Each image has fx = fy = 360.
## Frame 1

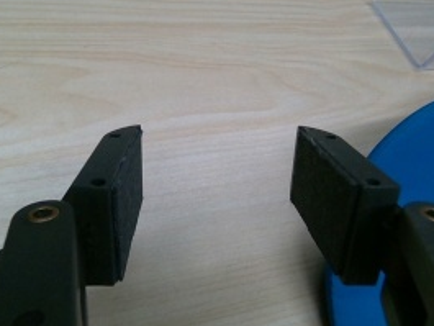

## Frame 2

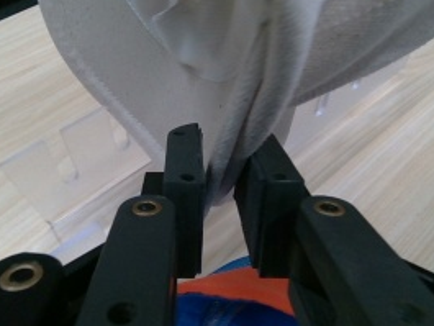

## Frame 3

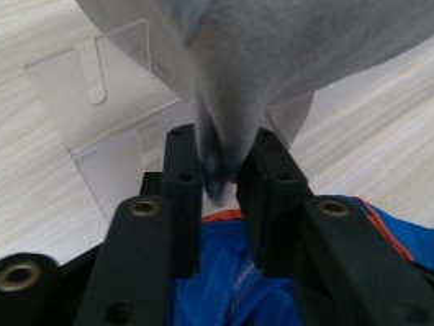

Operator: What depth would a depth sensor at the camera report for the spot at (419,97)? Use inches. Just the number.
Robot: 9.7
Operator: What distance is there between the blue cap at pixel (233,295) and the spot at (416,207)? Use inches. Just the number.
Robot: 5.0
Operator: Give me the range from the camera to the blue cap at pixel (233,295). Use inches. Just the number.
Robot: 4.9
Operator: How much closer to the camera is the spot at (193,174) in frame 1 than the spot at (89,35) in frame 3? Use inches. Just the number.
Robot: 5.3
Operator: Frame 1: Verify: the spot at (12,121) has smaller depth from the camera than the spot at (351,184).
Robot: no
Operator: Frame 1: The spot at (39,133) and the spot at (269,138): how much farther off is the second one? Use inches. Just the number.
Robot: 1.2
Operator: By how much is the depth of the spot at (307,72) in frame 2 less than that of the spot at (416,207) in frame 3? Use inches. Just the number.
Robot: 4.5
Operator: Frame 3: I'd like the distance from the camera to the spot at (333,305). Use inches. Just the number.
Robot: 2.7
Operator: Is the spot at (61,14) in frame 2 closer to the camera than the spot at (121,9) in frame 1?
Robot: yes
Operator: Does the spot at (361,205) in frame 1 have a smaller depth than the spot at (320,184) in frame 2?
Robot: yes
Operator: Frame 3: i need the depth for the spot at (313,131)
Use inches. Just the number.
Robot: 8.9
